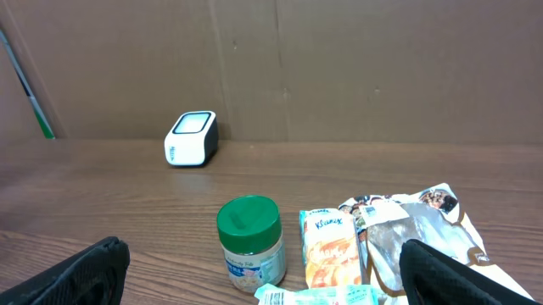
Lining my fingers up with the green-lidded jar at <249, 228> takes a sideways move of 19 mm to the left.
Along the camera's viewing axis, the green-lidded jar at <249, 228> is 261 mm out.
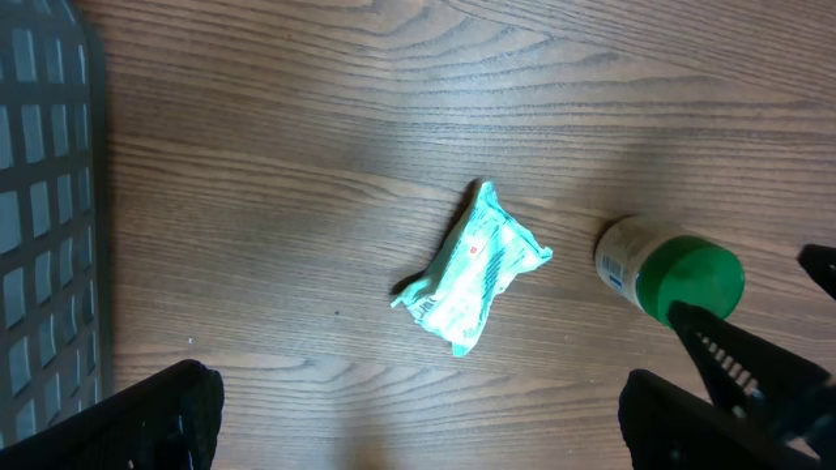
Lining my fingers up with the dark grid basket at <56, 376> takes a sideways move of 203 mm to the left.
Along the camera's viewing axis, the dark grid basket at <56, 376> is 236 mm out.
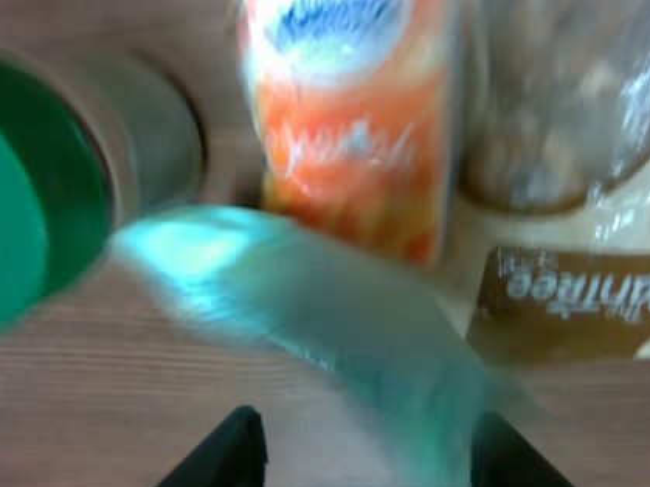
Lining my fingers up with the green-lidded jar at <45, 143> takes a sideways move of 71 mm to the left.
Along the camera's viewing axis, the green-lidded jar at <45, 143> is 106 mm out.
